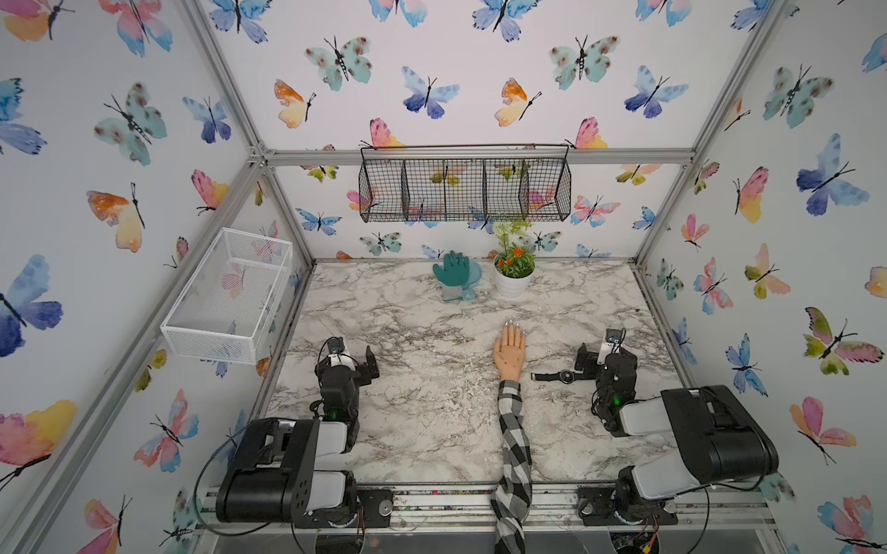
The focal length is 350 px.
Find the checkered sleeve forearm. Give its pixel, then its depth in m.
(511, 497), 0.706 m
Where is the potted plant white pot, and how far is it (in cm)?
(514, 267), 102.7 cm
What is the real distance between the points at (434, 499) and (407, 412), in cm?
21.1
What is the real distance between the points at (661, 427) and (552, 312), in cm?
54.1
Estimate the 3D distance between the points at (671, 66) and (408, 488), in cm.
114.2
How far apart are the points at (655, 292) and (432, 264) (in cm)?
77.9
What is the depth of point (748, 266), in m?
0.804
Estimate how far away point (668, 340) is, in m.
1.064
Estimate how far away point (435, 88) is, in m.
0.844
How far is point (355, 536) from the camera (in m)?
0.732
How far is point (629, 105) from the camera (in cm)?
87.6
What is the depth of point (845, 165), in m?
0.598
